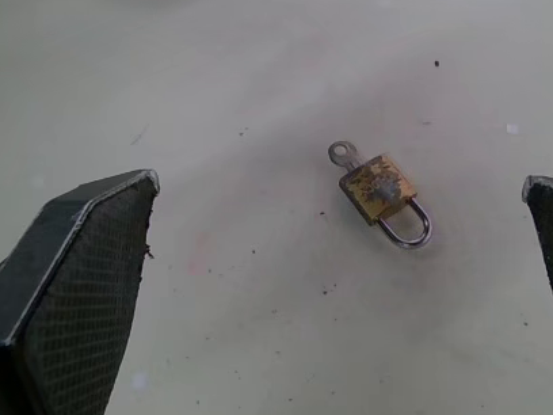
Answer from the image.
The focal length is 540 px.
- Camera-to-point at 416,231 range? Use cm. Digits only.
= 21.2
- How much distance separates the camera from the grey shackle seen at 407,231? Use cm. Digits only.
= 21.2
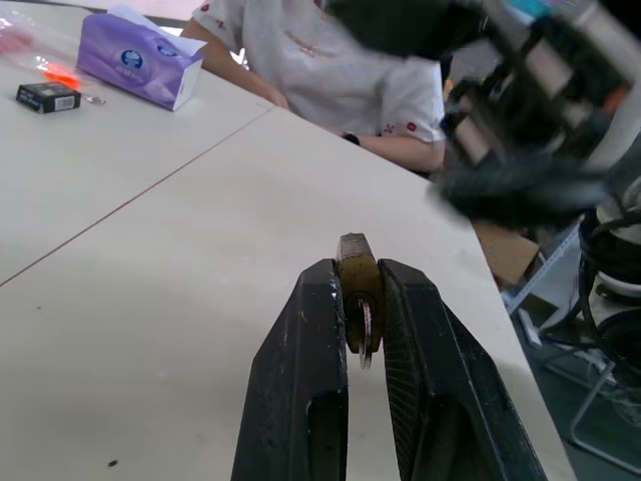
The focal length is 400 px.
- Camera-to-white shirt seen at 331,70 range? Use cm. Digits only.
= 82.3
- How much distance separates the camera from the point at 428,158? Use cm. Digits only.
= 84.2
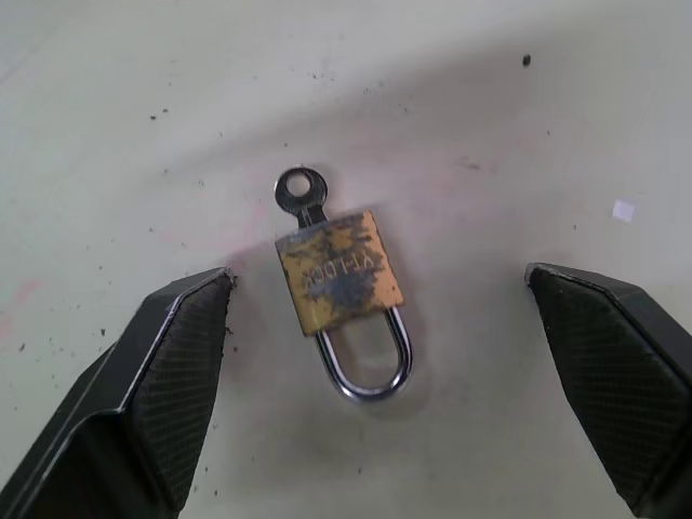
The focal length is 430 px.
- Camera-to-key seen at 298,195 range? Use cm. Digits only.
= 10.8
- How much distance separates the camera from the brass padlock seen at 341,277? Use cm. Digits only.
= 9.6
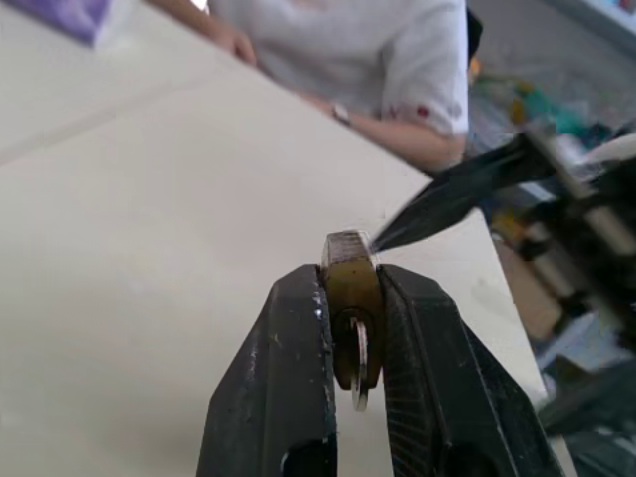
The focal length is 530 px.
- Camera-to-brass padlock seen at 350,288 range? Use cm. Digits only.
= 9.3
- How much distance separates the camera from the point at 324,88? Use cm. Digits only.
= 85.7
